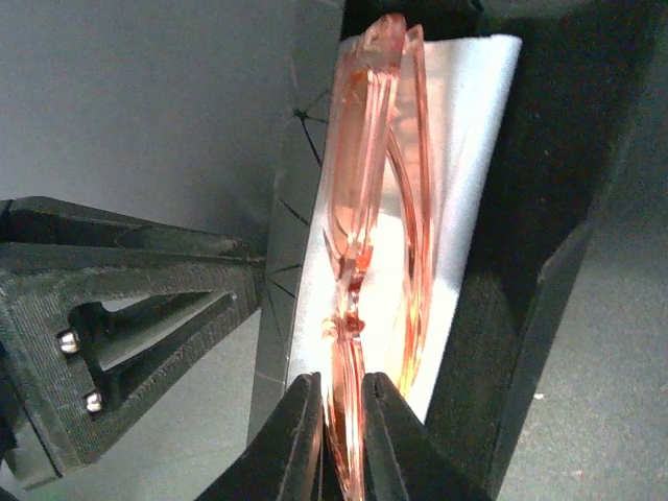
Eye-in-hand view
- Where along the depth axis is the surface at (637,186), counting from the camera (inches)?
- 4.2 in
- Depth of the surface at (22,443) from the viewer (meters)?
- 0.108 m
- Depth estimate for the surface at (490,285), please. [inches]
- 4.8 in
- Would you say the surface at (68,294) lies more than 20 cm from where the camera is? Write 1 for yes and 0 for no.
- 0
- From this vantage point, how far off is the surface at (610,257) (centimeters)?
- 11.4 cm
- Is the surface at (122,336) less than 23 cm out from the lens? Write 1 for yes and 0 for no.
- 1
